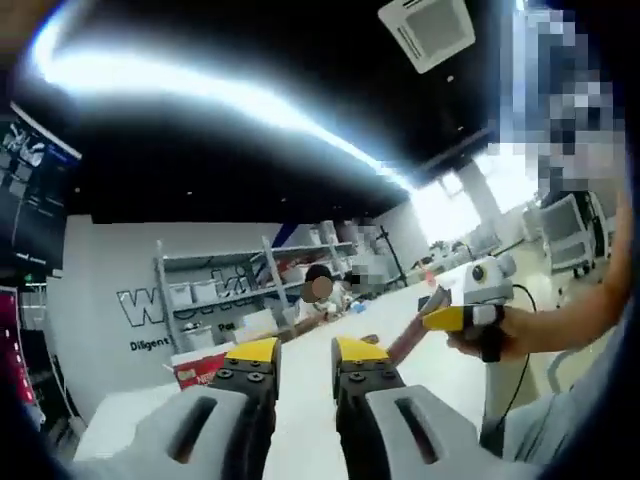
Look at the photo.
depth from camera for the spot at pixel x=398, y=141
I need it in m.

about 2.957 m

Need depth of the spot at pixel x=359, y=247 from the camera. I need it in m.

about 5.140 m

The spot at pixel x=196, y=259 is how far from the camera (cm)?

about 230.3 cm

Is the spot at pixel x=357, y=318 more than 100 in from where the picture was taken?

no

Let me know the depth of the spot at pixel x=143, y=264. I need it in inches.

about 82.6 in

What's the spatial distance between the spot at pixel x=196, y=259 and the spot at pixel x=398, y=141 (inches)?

about 135.4 in

